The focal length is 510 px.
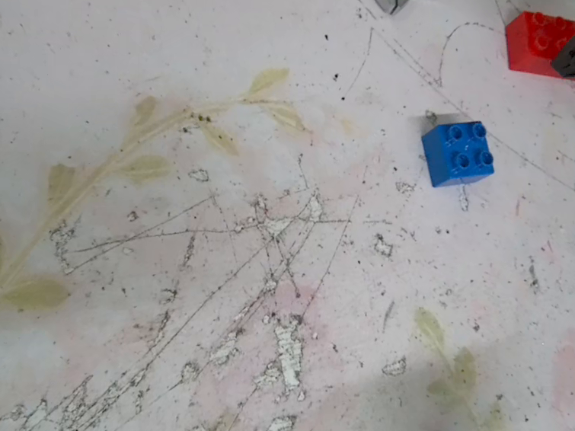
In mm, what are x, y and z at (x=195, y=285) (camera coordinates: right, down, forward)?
(-48, 33, 265)

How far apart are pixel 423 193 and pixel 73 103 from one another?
8.08 inches

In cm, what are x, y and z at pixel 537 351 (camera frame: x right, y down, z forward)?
(14.9, 7.6, 31.2)

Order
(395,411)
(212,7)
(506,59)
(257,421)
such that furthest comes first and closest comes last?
(506,59) → (212,7) → (395,411) → (257,421)

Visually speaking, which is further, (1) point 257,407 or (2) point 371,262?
(2) point 371,262

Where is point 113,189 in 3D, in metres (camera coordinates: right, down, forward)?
(-0.091, -0.013, 0.264)

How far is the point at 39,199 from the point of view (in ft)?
0.83

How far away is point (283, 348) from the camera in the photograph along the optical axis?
270 mm

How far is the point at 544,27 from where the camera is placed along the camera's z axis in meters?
0.34

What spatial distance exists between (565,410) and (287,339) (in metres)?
0.17

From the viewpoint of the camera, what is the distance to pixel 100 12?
283mm

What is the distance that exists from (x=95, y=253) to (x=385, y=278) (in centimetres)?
15.8

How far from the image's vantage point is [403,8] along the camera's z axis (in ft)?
1.12

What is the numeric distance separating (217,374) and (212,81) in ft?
0.49

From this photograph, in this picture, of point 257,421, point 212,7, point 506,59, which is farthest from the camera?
point 506,59

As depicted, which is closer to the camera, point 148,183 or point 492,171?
point 148,183

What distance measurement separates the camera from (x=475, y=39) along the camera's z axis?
0.35 meters

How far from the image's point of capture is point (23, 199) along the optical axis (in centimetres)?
25.1

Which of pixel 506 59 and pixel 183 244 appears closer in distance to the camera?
pixel 183 244

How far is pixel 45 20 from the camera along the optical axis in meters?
0.27

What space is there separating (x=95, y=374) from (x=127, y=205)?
7.9 cm

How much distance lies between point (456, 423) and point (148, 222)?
0.20 metres

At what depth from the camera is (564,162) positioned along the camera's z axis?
1.147 ft
